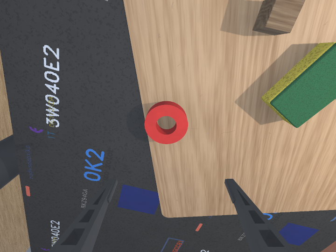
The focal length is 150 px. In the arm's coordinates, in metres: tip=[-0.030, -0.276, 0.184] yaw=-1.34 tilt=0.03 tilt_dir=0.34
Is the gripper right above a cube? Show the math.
Cube: pixel (277, 16)
Where the gripper would land: (170, 114)
Gap right in the picture ≈ 0.116 m
Gap up in the picture ≈ 0.126 m
Picture right, in the arm's axes = (cos(yaw), sin(yaw)) = (cos(-1.34), sin(-1.34)) = (0.229, -0.973)
Picture up, in the arm's axes = (-sin(yaw), cos(yaw)) = (0.973, 0.229)
Move = gap right × picture right + gap up × picture up = 0.116 × (0.229, -0.973) + 0.126 × (0.973, 0.229) = (0.149, -0.084) m
New position = tip + move = (-0.030, -0.276) + (0.149, -0.084) = (0.119, -0.360) m
Length of the move = √(0.149² + (-0.084)²) = 0.171 m
Lined up (within 0.02 m)? 0.171 ≥ 0.02, so no
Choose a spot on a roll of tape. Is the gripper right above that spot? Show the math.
Roll of tape: pixel (166, 133)
Where the gripper would land: (170, 114)
Gap right in the picture ≈ -0.007 m
Gap up in the picture ≈ -0.026 m
Picture right, in the arm's axes = (cos(yaw), sin(yaw)) = (cos(-1.34), sin(-1.34)) = (0.229, -0.973)
Picture up, in the arm's axes = (-sin(yaw), cos(yaw)) = (0.973, 0.229)
Move = gap right × picture right + gap up × picture up = -0.007 × (0.229, -0.973) + (-0.026) × (0.973, 0.229) = (-0.027, 0.001) m
New position = tip + move = (-0.030, -0.276) + (-0.027, 0.001) = (-0.057, -0.275) m
Length of the move = √((-0.027)² + 0.001²) = 0.027 m
Lined up (within 0.02 m)? 0.027 ≥ 0.02, so no
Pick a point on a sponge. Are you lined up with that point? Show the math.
Sponge: pixel (305, 86)
Where the gripper would land: (170, 114)
Gap right in the picture ≈ 0.173 m
Gap up in the picture ≈ 0.051 m
Picture right, in the arm's axes = (cos(yaw), sin(yaw)) = (cos(-1.34), sin(-1.34)) = (0.229, -0.973)
Picture up, in the arm's axes = (-sin(yaw), cos(yaw)) = (0.973, 0.229)
Move = gap right × picture right + gap up × picture up = 0.173 × (0.229, -0.973) + 0.051 × (0.973, 0.229) = (0.089, -0.157) m
New position = tip + move = (-0.030, -0.276) + (0.089, -0.157) = (0.059, -0.433) m
Length of the move = √(0.089² + (-0.157)²) = 0.180 m
Lined up (within 0.02 m)? 0.180 ≥ 0.02, so no
